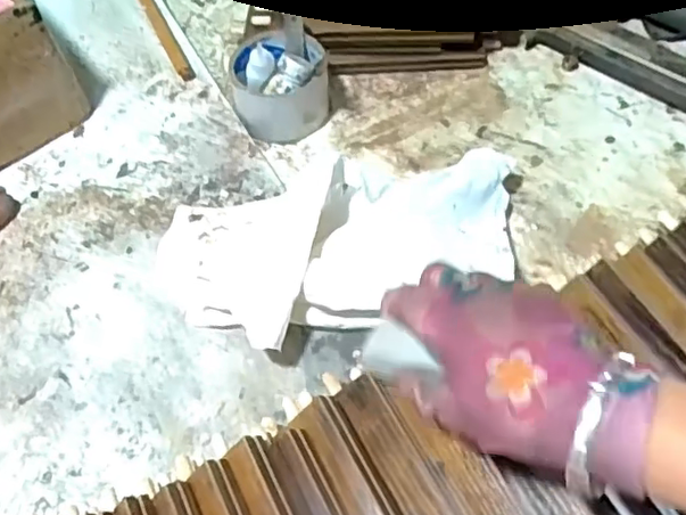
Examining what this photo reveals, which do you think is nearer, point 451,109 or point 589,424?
point 589,424

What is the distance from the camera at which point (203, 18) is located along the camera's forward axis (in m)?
0.698

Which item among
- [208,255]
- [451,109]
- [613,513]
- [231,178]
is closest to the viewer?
[613,513]

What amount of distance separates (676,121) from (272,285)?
15.45 inches

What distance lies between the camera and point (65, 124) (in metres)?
0.581

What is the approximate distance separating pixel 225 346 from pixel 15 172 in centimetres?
25.3

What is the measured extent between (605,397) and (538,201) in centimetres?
28.7

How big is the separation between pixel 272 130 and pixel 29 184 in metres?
0.211

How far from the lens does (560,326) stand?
1.080ft

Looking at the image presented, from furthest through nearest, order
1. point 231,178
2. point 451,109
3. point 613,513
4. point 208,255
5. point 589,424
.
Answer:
1. point 451,109
2. point 231,178
3. point 208,255
4. point 613,513
5. point 589,424

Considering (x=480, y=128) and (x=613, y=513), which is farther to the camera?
(x=480, y=128)

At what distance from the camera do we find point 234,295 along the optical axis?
0.445m

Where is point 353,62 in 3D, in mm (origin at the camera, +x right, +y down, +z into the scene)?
(9, -181, 630)

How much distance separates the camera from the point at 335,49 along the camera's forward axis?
0.618 metres

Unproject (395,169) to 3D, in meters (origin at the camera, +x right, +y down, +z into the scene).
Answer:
(0.044, -0.075, 0.577)

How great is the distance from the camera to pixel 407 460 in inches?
14.91

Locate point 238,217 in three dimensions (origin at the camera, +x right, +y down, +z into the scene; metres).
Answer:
(-0.077, -0.030, 0.496)

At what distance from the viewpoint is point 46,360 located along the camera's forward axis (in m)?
0.464

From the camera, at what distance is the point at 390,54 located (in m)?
0.632

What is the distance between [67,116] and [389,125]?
28.4 centimetres

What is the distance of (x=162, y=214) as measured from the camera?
533mm

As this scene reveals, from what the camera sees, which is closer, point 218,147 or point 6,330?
point 6,330

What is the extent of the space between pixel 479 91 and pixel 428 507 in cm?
39.4
